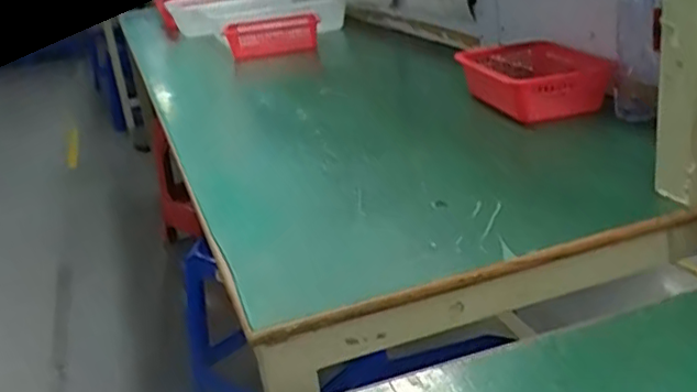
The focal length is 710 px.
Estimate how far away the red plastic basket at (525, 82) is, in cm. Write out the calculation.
Opposite edges: (467, 85), (615, 67)
True size ≈ 20.6 cm
Size in the image = √((615 − 467)² + (85 − 67)²) = 149 px
Distance from the camera = focal length × true size / size in the image = 710 × 20.6 / 149 = 98.2 cm
